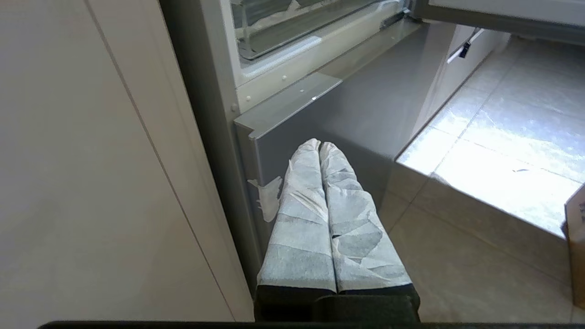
Which is farther from the spot the photo was taken from, the surface at <517, 196> or the surface at <45, 281>? Format: JSON

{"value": "surface at <517, 196>"}

Depth-wise, which is further back, the surface at <131, 78> or the surface at <153, 217>? Format: JSON

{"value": "surface at <153, 217>"}

Tell me how far into the scene the surface at <538, 204> sits, measured from the camera. [m] Format: JSON

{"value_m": 1.289}

